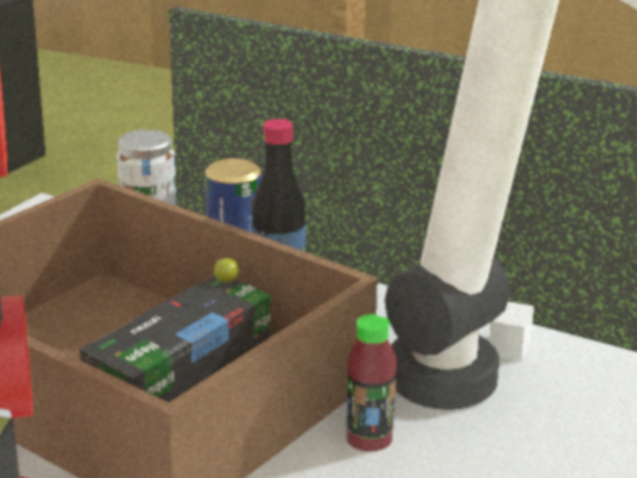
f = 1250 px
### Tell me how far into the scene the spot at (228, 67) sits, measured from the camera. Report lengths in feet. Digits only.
6.2

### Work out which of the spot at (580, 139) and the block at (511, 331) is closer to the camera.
block at (511, 331)

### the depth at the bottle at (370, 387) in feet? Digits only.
3.8

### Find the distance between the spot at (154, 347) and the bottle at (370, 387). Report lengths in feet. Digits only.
0.7

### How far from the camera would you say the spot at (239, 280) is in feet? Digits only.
4.5

